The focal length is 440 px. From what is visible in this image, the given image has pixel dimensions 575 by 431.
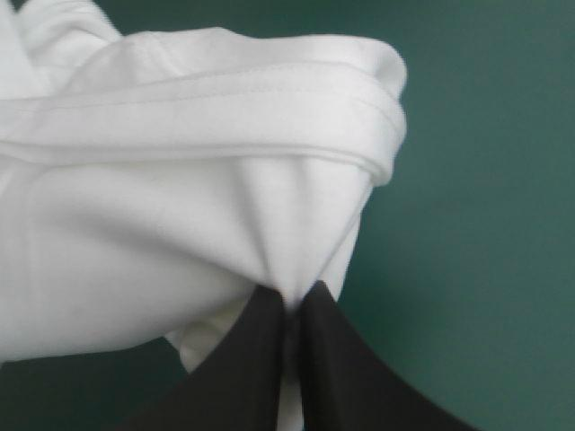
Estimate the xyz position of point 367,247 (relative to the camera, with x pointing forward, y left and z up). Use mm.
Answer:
(223, -40, -26)

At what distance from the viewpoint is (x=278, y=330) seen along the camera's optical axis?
0.094 m

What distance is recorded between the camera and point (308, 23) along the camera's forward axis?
0.238 m

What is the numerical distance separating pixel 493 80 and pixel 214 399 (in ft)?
0.701

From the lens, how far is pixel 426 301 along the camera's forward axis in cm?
21.7

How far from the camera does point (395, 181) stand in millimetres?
225

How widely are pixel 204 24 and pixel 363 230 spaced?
0.141m

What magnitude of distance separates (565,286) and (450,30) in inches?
5.41

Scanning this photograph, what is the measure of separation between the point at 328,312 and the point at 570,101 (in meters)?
0.191

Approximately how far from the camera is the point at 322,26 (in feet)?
0.778

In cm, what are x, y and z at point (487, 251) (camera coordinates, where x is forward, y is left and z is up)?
(21.6, -9.7, -2.8)

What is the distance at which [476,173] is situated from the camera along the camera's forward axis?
220mm

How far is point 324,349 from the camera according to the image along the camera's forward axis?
0.084 meters

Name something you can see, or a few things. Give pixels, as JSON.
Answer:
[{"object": "double-stitched hem", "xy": [225, 120]}]

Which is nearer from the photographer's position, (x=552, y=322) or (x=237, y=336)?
(x=237, y=336)

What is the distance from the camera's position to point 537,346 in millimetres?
209
